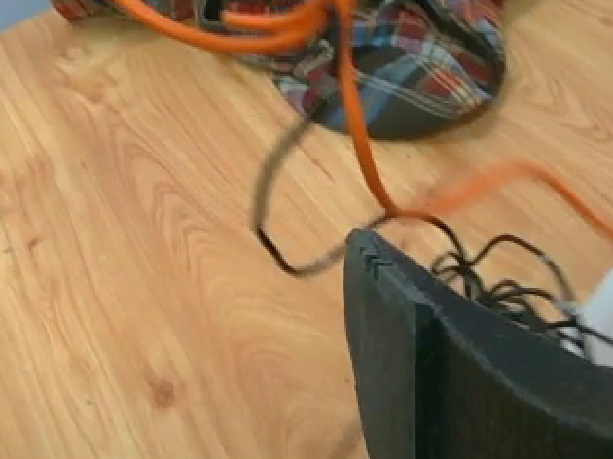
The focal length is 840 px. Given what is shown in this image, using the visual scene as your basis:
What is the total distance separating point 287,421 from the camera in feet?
1.279

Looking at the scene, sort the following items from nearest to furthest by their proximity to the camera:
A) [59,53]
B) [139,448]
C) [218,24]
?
[139,448] → [218,24] → [59,53]

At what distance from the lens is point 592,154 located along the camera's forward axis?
0.460m

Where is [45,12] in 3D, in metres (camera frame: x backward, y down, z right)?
(-0.610, -0.166, -0.200)

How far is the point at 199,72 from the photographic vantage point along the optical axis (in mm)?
542

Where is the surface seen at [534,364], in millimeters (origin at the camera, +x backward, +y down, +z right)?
(-91, 14, 23)

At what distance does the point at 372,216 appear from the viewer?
1.488 ft

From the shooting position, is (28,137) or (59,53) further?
(59,53)

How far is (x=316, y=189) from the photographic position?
1.539 ft

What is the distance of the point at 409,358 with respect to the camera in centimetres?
10.9

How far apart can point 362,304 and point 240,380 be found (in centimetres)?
27.9

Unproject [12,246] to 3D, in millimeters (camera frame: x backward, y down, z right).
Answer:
(-472, 10, -171)

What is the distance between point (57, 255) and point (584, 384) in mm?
412

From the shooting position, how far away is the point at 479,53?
496mm

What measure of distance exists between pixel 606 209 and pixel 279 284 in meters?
0.167

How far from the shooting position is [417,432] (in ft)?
0.350

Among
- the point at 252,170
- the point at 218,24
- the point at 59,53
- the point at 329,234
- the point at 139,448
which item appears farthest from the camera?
the point at 59,53

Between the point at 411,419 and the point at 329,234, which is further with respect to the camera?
the point at 329,234

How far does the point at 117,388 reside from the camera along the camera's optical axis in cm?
40.9

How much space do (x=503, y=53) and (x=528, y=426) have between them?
0.449m

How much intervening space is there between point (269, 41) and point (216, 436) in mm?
243

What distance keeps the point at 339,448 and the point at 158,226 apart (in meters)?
0.162

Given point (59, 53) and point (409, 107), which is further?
point (59, 53)
